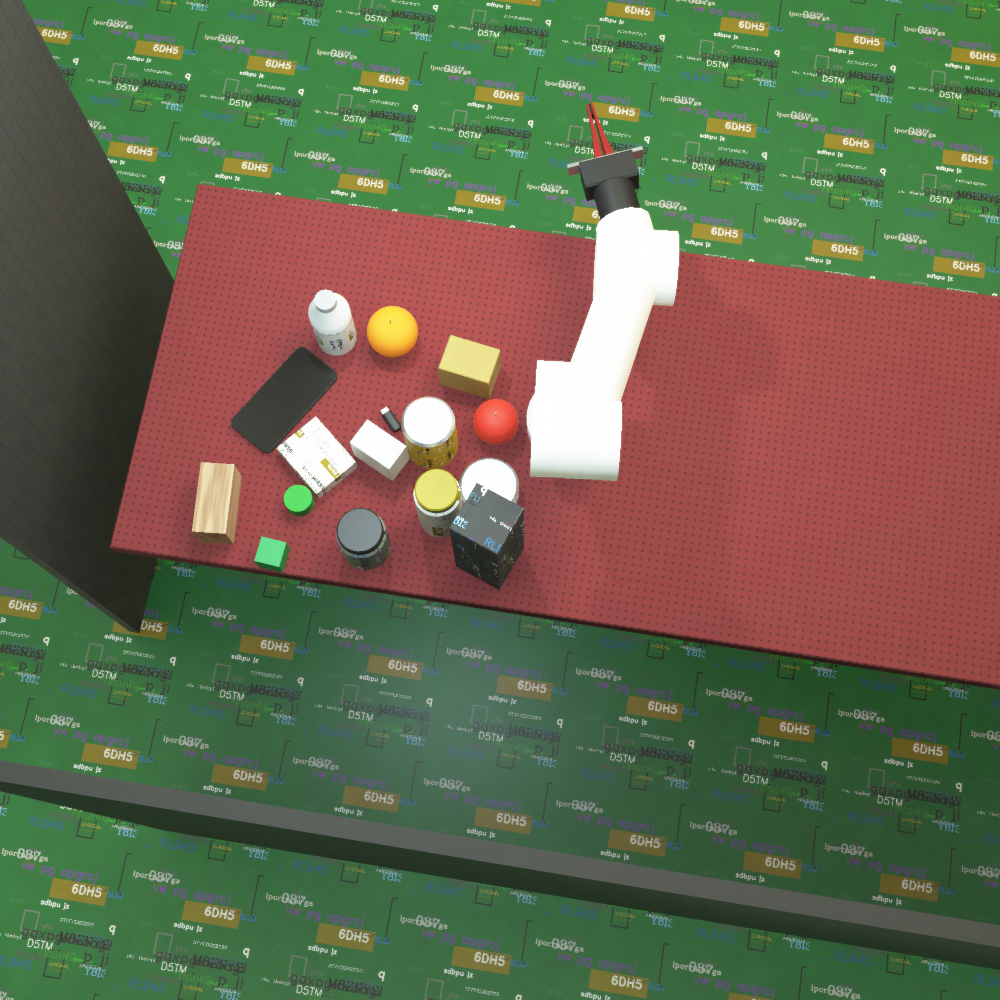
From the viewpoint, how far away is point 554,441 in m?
1.76

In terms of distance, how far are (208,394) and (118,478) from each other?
0.45 metres

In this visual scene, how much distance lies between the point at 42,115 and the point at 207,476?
0.53m

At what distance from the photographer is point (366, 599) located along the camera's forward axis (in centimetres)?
275.5

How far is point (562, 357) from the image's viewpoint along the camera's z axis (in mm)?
2123

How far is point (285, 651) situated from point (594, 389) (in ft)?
3.75

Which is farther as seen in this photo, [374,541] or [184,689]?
[184,689]

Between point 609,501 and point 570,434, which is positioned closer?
point 570,434

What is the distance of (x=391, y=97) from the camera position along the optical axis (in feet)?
10.02

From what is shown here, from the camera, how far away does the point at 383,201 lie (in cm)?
298.8

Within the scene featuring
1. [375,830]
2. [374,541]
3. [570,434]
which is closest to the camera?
[375,830]

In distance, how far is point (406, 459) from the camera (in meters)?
2.07

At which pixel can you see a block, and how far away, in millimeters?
(272, 554), 2008 millimeters

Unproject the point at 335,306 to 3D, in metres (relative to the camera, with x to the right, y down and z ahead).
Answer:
(-0.229, -0.270, 2.013)

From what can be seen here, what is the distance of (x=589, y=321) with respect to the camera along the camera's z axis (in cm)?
188.7

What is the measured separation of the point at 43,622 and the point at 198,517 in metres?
0.90

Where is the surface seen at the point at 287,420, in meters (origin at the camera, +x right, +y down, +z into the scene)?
(-0.308, -0.115, 2.092)

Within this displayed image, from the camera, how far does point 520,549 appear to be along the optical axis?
2.02 meters
